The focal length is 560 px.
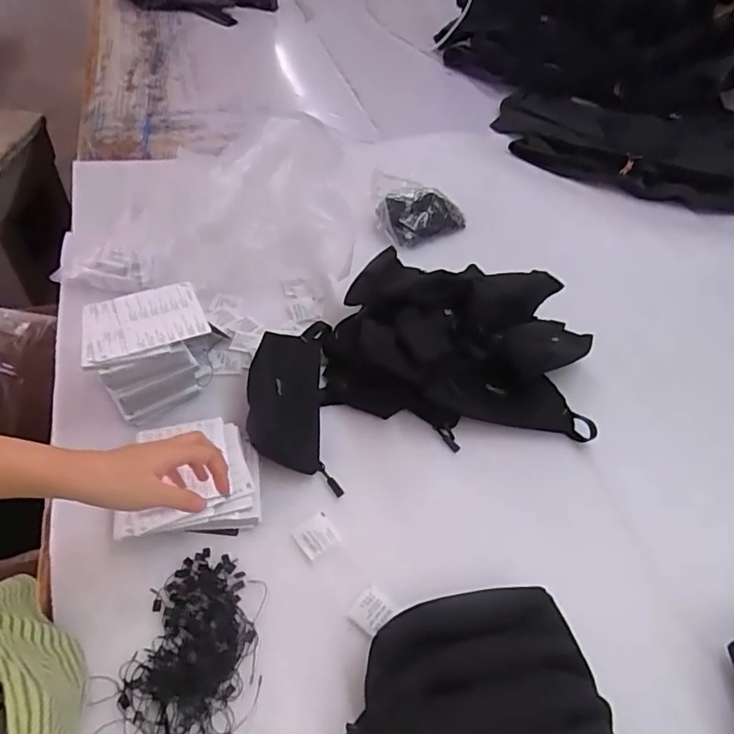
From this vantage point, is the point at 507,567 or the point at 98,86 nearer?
the point at 507,567

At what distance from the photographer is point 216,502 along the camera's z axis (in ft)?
1.878

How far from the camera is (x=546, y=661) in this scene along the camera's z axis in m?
0.460

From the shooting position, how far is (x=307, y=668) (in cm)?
49.9

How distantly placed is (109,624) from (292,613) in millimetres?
165

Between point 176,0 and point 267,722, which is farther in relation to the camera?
point 176,0

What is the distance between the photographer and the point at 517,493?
0.636 metres

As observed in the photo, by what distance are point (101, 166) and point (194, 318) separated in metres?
0.554

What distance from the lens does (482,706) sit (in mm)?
422

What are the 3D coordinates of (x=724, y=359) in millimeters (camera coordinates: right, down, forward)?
(526, -11, 824)

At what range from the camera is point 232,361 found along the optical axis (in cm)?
73.8

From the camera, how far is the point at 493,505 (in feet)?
2.045

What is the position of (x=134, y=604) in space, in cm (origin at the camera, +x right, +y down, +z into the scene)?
(-21.8, 22.2, 52.5)

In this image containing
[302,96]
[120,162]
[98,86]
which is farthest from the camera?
[302,96]

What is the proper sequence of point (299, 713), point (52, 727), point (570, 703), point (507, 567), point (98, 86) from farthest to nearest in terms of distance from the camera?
point (98, 86)
point (507, 567)
point (299, 713)
point (570, 703)
point (52, 727)

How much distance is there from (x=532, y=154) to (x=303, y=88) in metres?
0.818

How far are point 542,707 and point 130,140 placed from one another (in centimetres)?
117.5

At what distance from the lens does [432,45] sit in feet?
5.075

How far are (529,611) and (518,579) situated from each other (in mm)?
65

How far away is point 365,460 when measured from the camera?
2.120 ft

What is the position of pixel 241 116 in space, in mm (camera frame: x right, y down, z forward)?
(-250, -498, 1113)

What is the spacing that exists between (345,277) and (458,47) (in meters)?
1.057
